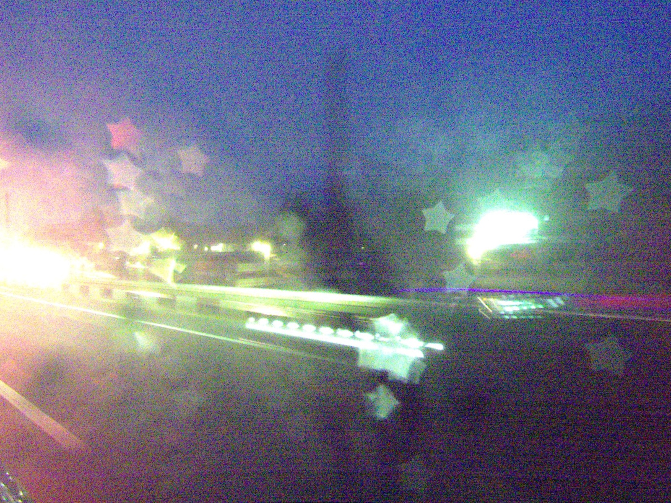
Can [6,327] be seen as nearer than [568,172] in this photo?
Yes

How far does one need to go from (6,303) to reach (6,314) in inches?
157

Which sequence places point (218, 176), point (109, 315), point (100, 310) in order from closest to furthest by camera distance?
1. point (218, 176)
2. point (109, 315)
3. point (100, 310)

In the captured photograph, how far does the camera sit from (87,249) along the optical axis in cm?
6777

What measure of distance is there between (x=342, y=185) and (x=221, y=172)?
1190 cm

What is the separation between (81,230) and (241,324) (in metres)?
55.2

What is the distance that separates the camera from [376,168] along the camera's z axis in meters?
16.6

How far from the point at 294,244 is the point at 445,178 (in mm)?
26935

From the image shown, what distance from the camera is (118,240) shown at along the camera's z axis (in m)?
54.1

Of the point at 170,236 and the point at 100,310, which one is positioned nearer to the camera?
the point at 100,310

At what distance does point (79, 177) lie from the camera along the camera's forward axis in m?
3.23

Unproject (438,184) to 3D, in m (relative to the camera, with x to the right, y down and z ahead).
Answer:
(6.40, -4.06, 26.23)

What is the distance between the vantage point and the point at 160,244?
45866mm

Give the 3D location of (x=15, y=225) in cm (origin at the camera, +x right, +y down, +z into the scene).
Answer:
(-3721, -295, 4712)

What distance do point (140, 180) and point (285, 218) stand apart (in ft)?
146

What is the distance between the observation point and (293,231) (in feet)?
162

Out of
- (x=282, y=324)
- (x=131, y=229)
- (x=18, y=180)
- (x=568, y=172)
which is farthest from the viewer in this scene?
(x=131, y=229)

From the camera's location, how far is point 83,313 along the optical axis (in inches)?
437

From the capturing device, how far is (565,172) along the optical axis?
32933 mm

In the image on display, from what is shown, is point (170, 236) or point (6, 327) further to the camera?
point (170, 236)

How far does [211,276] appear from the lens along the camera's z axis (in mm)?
66467

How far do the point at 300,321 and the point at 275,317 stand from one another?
7.47 feet

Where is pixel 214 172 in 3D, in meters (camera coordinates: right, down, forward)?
(-0.79, -0.50, 2.70)
